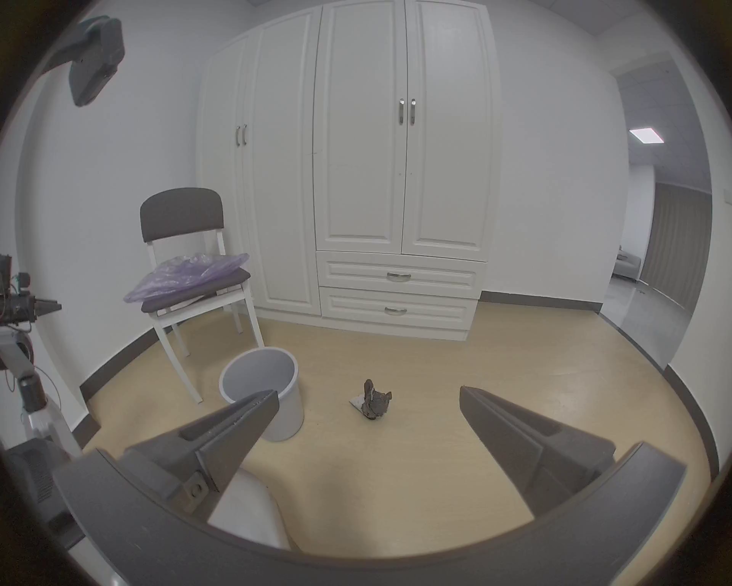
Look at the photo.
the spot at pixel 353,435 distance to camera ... 0.552m
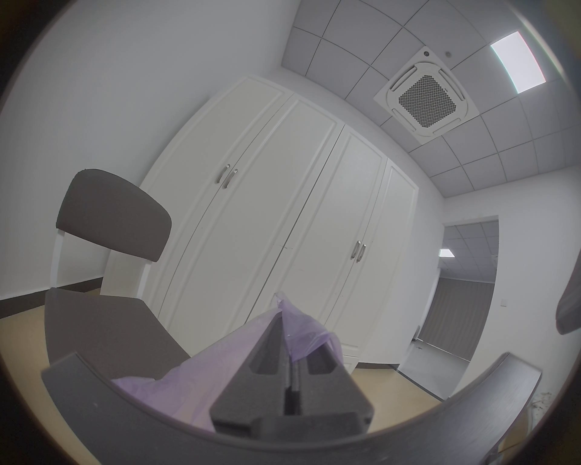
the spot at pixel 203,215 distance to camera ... 0.660m
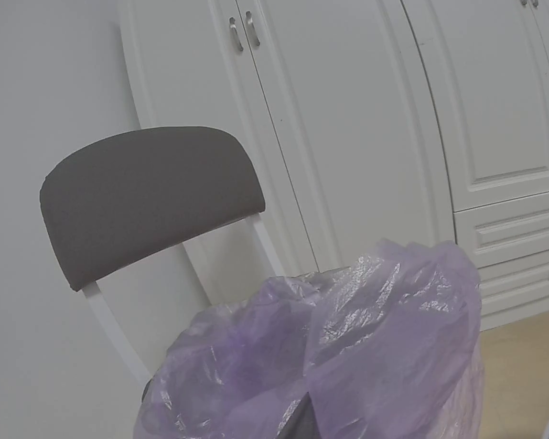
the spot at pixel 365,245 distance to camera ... 0.632m
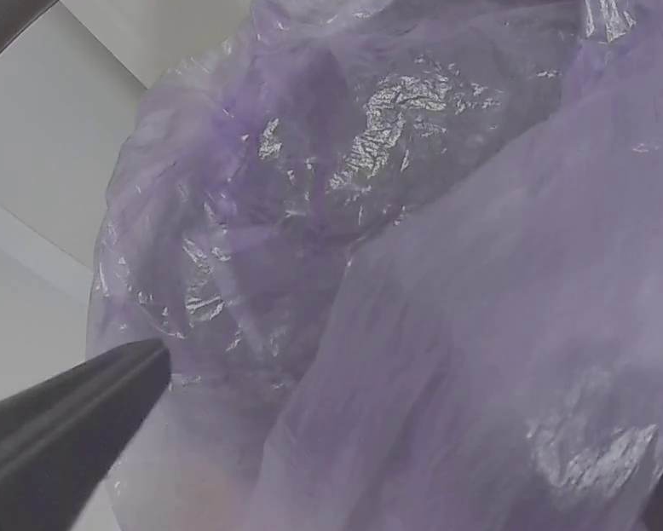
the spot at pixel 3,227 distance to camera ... 0.274m
